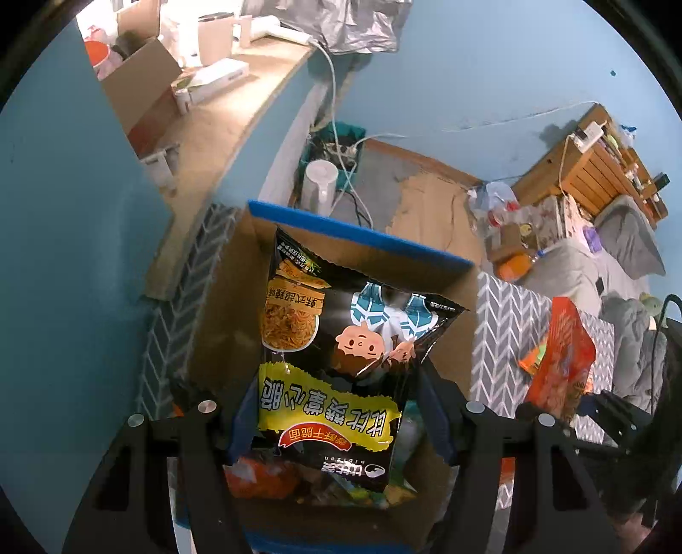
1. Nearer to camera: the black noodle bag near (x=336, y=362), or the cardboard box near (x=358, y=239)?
The black noodle bag.
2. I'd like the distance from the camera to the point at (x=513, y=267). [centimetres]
108.0 cm.
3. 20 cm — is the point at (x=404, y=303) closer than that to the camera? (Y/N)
Y.
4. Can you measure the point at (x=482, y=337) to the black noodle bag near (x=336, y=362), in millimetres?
314 mm.
